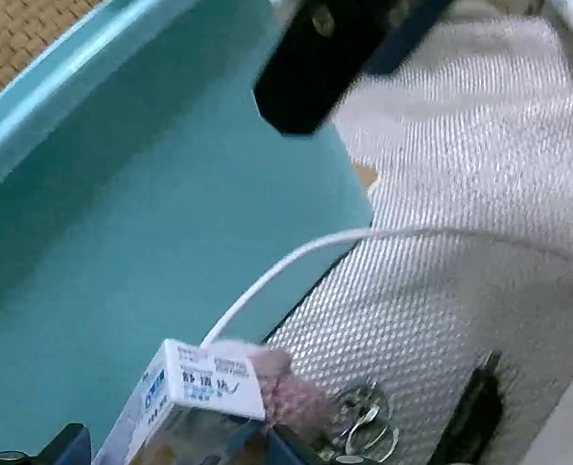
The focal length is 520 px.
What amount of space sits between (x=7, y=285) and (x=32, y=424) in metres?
0.063

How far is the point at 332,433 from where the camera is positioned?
7.08 inches

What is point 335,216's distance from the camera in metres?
0.244

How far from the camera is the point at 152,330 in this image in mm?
198

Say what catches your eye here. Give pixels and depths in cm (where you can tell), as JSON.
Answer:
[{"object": "teal bin", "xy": [77, 232], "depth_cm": 16.7}, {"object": "white cable", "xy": [288, 259]}, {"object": "metal key ring", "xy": [361, 434]}]

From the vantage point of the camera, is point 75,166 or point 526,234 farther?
point 526,234

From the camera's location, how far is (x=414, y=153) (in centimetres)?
28.3

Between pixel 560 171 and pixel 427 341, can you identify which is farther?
pixel 560 171

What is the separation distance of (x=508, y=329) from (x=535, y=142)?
0.334 feet

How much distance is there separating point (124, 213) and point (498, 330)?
0.467ft

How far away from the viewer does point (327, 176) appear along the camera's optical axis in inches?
9.23

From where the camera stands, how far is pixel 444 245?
22.5cm

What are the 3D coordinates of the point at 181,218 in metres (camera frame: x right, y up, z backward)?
(-0.039, 0.006, -0.192)

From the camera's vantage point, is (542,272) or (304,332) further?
(304,332)

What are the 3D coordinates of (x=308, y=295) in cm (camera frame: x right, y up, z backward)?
(1.1, -3.0, -24.8)

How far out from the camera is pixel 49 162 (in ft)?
0.503

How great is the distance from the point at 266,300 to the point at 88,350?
3.24 inches

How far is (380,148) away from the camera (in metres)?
0.307
